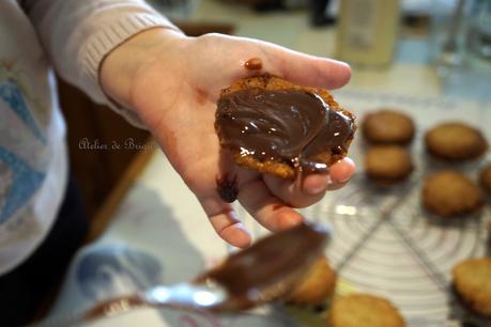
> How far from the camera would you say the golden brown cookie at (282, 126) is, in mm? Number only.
359
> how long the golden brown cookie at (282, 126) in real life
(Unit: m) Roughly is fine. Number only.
0.06
